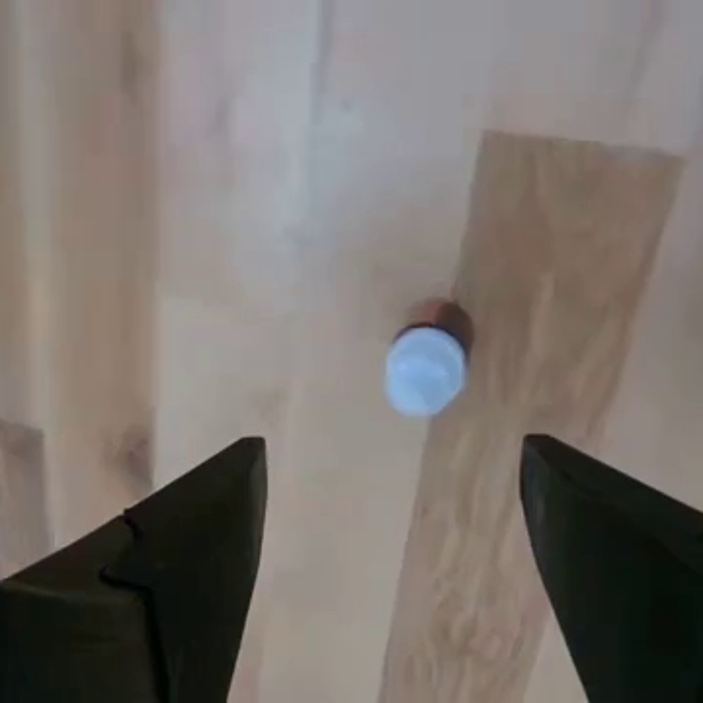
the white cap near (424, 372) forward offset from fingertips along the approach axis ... 2.9 cm.
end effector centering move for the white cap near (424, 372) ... 0.8 cm right, then 0.6 cm up.
